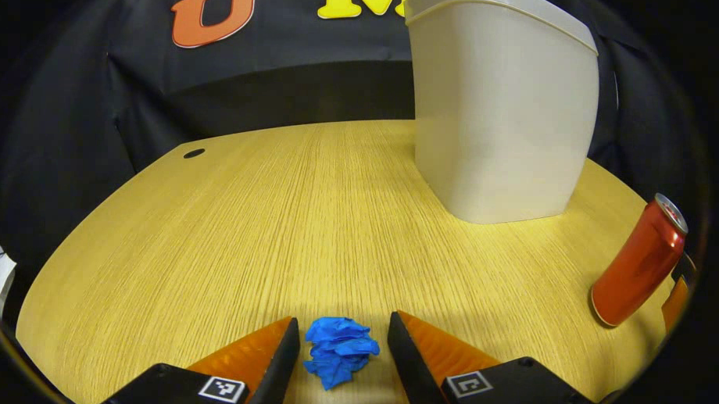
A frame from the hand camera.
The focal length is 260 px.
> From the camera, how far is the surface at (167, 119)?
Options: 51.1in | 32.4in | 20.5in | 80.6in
20.5in
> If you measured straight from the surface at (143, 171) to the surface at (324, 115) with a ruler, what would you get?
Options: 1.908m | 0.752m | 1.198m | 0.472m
0.472m
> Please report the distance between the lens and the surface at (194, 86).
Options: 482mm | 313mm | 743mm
482mm
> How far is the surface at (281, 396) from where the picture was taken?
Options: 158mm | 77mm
77mm
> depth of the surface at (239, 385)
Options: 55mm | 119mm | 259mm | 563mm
55mm
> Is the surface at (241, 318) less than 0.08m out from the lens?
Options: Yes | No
No
